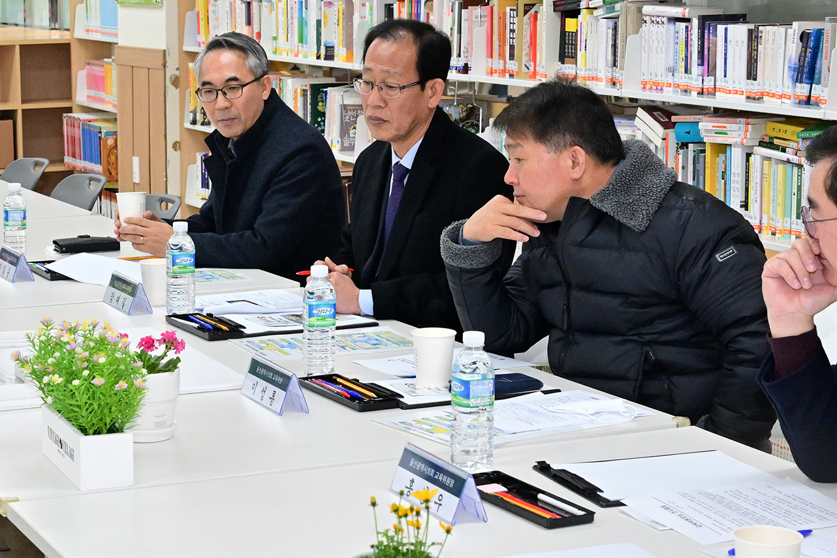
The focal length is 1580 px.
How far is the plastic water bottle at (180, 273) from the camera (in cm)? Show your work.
Edge pixels: (180, 220), (180, 313)
Real span ≈ 21.8 cm
Span in the image = 313 − 220 = 93 px
Depth = focal length × real span ÷ span in the image = 1580 × 21.8 ÷ 93 = 370.4 cm
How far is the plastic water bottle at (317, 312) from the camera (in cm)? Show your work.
Edge pixels: (317, 262), (319, 375)
Real span ≈ 22.3 cm
Span in the image = √((319 − 317)² + (375 − 262)²) = 113 px
Depth = focal length × real span ÷ span in the image = 1580 × 22.3 ÷ 113 = 311.8 cm
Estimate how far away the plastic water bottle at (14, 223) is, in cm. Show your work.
Edge pixels: (14, 182), (14, 251)
Real span ≈ 19.6 cm
Span in the image = 251 − 182 = 69 px
Depth = focal length × real span ÷ span in the image = 1580 × 19.6 ÷ 69 = 448.8 cm
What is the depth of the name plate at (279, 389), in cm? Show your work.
Edge pixels: (244, 381), (309, 407)
Real span ≈ 12.6 cm
Span in the image = √((309 − 244)² + (407 − 381)²) = 70 px
Depth = focal length × real span ÷ span in the image = 1580 × 12.6 ÷ 70 = 284.4 cm
